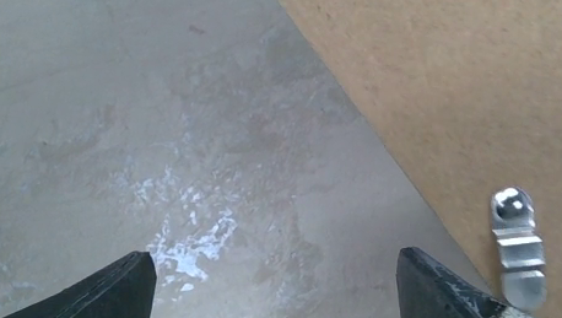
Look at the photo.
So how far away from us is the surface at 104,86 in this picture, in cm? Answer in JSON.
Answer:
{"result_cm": 38.9}
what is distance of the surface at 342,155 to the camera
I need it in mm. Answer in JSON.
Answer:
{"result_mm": 362}
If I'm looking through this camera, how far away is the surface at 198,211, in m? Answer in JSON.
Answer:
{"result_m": 0.361}
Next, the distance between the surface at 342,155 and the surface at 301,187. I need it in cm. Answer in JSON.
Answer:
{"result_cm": 3.6}
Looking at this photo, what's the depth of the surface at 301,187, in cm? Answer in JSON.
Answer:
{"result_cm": 35.9}
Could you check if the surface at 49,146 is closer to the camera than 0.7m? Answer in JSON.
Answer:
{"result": true}
